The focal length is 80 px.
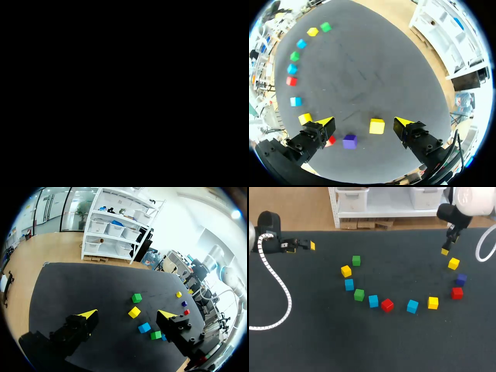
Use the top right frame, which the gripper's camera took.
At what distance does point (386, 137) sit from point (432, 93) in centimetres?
19.5

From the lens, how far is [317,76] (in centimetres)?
22.4

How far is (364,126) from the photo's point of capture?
0.20 meters

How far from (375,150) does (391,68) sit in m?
0.24

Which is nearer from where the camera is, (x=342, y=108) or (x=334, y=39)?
(x=342, y=108)

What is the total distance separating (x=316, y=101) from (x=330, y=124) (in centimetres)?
16.5

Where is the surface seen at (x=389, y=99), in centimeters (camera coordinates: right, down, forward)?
(5.7, 2.5, 20.8)

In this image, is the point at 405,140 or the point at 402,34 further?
the point at 402,34

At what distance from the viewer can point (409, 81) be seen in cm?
20.9

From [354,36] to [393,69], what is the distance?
16.9cm

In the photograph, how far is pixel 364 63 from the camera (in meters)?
0.22

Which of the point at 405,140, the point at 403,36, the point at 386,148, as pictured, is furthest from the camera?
the point at 403,36

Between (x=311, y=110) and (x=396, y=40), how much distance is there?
361mm

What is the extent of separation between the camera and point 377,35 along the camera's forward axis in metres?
0.23

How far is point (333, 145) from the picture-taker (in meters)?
0.20

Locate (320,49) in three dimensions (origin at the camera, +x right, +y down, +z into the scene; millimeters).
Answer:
(-171, -147, 233)

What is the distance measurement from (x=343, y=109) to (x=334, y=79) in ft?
0.29

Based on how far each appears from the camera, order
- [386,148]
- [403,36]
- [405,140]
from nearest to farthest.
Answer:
[405,140] → [386,148] → [403,36]

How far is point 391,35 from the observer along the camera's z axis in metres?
0.22

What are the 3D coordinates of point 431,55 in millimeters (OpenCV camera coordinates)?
(1060, -565, 943)

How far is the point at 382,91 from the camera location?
0.691 ft

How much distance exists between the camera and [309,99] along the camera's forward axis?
219 millimetres
